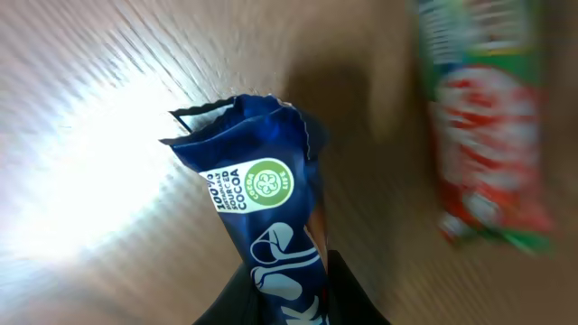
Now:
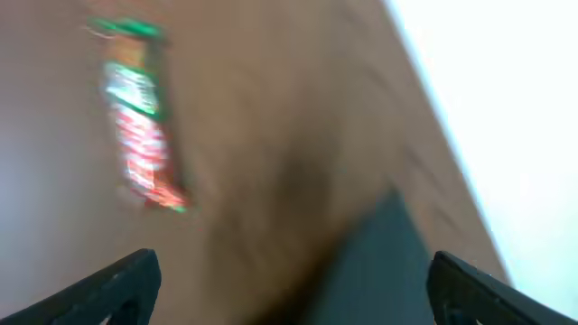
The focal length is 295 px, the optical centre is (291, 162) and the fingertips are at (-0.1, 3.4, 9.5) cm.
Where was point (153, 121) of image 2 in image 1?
[514, 81]
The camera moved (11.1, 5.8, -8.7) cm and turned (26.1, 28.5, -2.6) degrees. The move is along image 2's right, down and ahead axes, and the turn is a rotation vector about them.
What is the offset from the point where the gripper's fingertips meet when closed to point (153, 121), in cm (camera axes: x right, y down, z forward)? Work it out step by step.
Match in image 1: (514, 81)
Lens distortion: small
With the camera's turn undone = (514, 81) rotated by (-26.1, -28.5, 2.6) degrees = (333, 228)
Parallax in x = 333 - 153 = 180 px
Pixels from centre = 333 - 291 = 42 px
Depth = (focal length · move right - pixels from centre · move ahead) / parallax = (295 · 11.1 - 42 · (-8.7)) / 180 = (3274.5 - (-365.4)) / 180 = 3639.9 / 180 = 20.2 cm
Right of the camera = (x - centre x) · depth / focal length = (153 - 291) · 20.2 / 295 = -9.4 cm
Down from the camera = (y - centre y) · depth / focal length = (121 - 162) · 20.2 / 295 = -2.8 cm
From the fingertips = (right, down, depth) - fingertips = (-9.4, -2.8, 20.2) - (-0.1, 3.4, 9.5) = (-9.3, -6.2, 10.7) cm
Between the fingers? no
